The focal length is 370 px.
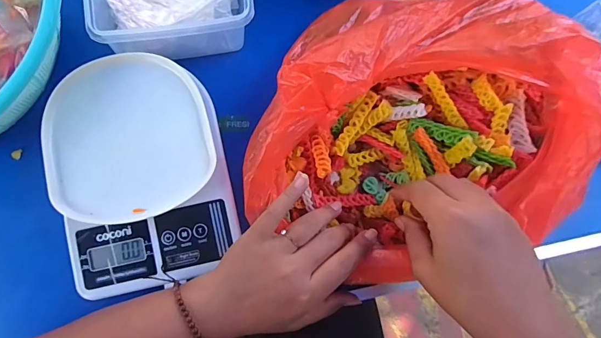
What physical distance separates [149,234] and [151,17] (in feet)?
0.697

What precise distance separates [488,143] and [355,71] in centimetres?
13.2

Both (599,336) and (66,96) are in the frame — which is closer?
(66,96)

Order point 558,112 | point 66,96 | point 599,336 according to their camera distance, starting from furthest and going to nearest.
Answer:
point 599,336
point 558,112
point 66,96

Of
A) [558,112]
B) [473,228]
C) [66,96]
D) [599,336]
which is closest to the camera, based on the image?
[473,228]

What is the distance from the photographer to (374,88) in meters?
0.380

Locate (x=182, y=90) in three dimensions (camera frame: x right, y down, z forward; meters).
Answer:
(-0.112, -0.075, 0.339)

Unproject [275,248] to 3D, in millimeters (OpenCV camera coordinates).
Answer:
(-22, 63, 298)

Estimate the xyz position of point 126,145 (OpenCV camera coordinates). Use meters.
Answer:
(-0.166, -0.022, 0.336)

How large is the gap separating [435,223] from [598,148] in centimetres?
14.7

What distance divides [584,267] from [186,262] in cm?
113.9

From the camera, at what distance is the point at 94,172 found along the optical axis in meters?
0.326

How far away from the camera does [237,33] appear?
15.61 inches

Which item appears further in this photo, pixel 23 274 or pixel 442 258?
pixel 23 274

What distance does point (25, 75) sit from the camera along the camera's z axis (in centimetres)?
26.9

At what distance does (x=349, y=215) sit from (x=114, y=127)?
0.242 m

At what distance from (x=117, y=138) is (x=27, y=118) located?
11.0cm

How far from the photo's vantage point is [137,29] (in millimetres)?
329

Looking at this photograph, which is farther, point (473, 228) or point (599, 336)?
point (599, 336)

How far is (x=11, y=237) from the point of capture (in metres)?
0.337

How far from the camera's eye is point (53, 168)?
1.023ft

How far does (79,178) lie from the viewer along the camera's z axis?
0.321 m

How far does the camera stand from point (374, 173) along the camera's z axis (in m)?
0.399
